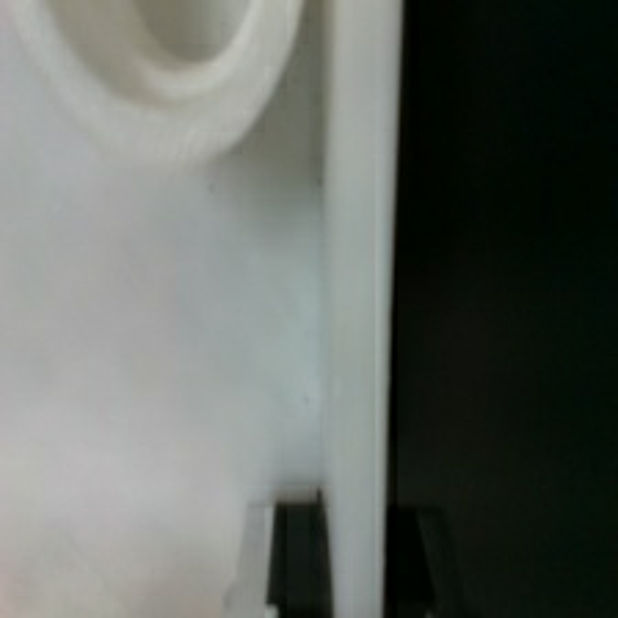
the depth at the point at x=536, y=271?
approximately 9.5 cm
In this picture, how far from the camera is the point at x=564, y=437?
approximately 10.4 cm
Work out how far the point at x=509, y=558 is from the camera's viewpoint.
approximately 10.9 cm
